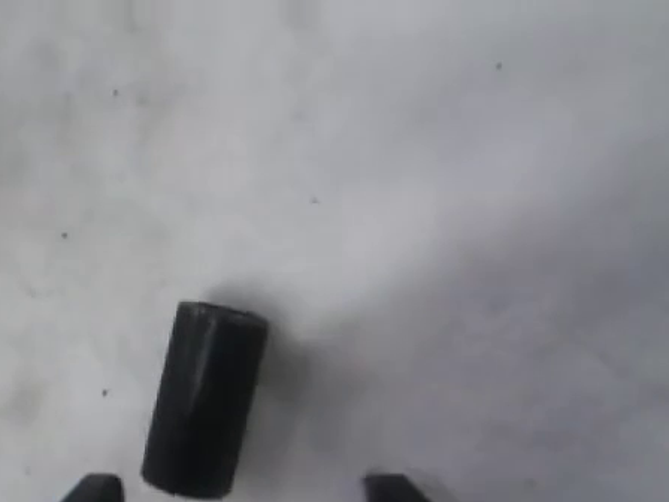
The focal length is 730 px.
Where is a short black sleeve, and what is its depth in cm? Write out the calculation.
Location: (203, 399)
Opposite edges: (183, 495), (225, 307)
Apparent span = sqrt((225 - 183)^2 + (495 - 307)^2) = 193 px
Actual span: about 3.4 cm
Depth = focal length * actual span / apparent span = 730 * 3.4 / 193 = 12.9 cm
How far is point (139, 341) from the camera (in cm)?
14.8
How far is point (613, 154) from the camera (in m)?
0.12
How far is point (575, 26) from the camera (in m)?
0.12
